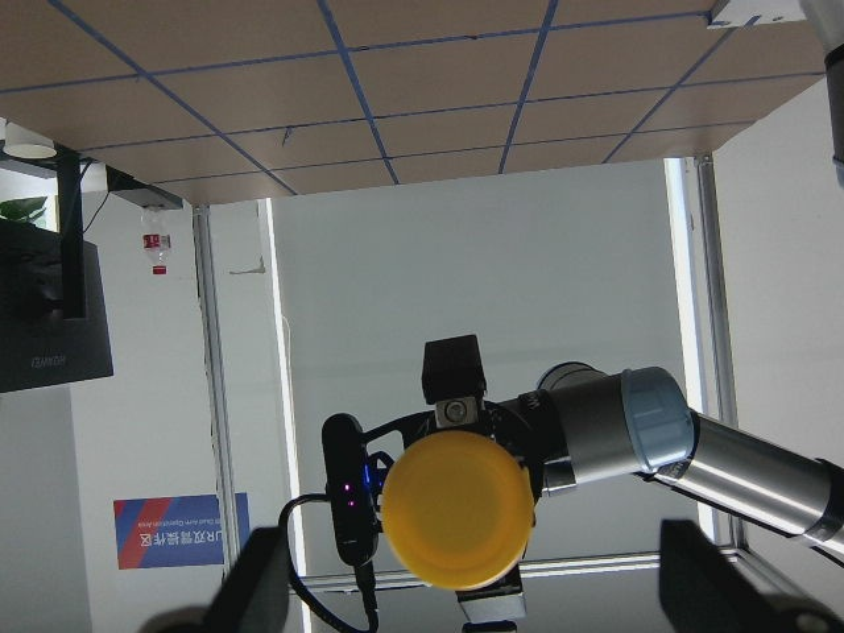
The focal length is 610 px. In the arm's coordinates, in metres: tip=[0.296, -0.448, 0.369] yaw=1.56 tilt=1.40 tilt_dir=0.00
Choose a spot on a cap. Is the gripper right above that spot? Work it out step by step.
Cap: at (458, 512)
Spot straight below the gripper: above the picture
Error right in the picture ≈ -0.001 m
Error up in the picture ≈ -0.049 m
Picture right, in the arm's axes = (cos(yaw), sin(yaw)) = (cos(1.56), sin(1.56)) = (0.011, 1.000)
Picture up, in the arm's axes = (-sin(yaw), cos(yaw)) = (-1.000, 0.011)
Move = error right * picture right + error up * picture up = -0.001 * (0.011, 1.000) + (-0.049) * (-1.000, 0.011) = (0.049, -0.002) m
New position = tip + move = (0.296, -0.448) + (0.049, -0.002) = (0.345, -0.450) m
Length of the move = sqrt(0.049^2 + (-0.002)^2) = 0.049 m
Lined up (within 0.02 m)? 0.049 >= 0.02, so no
